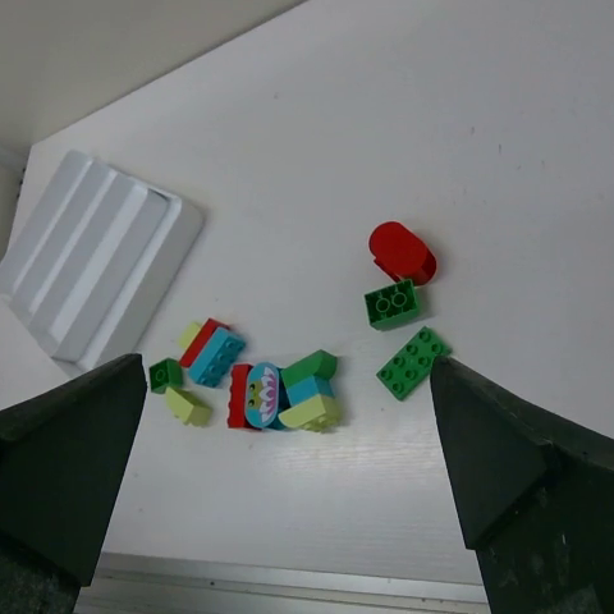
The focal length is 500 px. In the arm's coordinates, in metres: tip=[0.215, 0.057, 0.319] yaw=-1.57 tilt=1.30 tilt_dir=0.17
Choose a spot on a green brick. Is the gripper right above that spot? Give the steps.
Green brick: pixel (406, 370)
Going straight down, the gripper lands at: (500, 452)
Offset right in the picture ≈ -0.067 m
Offset up in the picture ≈ 0.071 m
Picture right, in the arm's axes = (cos(yaw), sin(yaw)) = (cos(-1.57), sin(-1.57)) = (0.001, -1.000)
Picture up, in the arm's axes = (-sin(yaw), cos(yaw)) = (1.000, 0.001)
Move = offset right × picture right + offset up × picture up = -0.067 × (0.001, -1.000) + 0.071 × (1.000, 0.001) = (0.071, 0.067) m
Goal = tip + move = (0.215, 0.057) + (0.071, 0.067) = (0.286, 0.124) m
Distance to move = √(0.071² + 0.067²) = 0.098 m
Lined up (within 0.02 m)? 0.098 ≥ 0.02, so no
